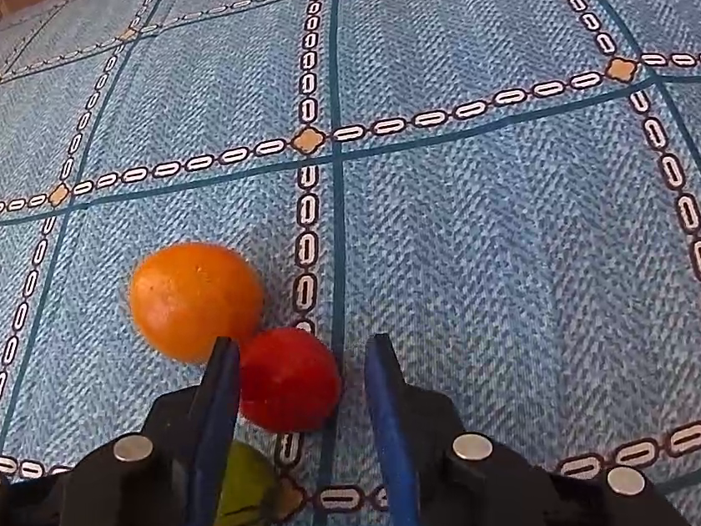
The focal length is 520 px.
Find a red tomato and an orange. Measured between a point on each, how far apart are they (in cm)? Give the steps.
Red tomato: pixel (290, 378), depth ~ 12.8 cm
Orange: pixel (193, 292), depth ~ 14.3 cm
Gap in the image plane ~ 3.4 cm
Depth gap = 14.3 - 12.8 = 1.5 cm
Distance = sqrt(gap in the image plane**2 + depth gap**2) = sqrt(3.4**2 + 1.5**2) = 3.7 cm
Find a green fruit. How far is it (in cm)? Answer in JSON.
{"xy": [249, 492], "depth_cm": 11.3}
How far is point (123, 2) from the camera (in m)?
0.352
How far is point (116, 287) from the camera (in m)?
0.189
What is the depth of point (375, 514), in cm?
11.7
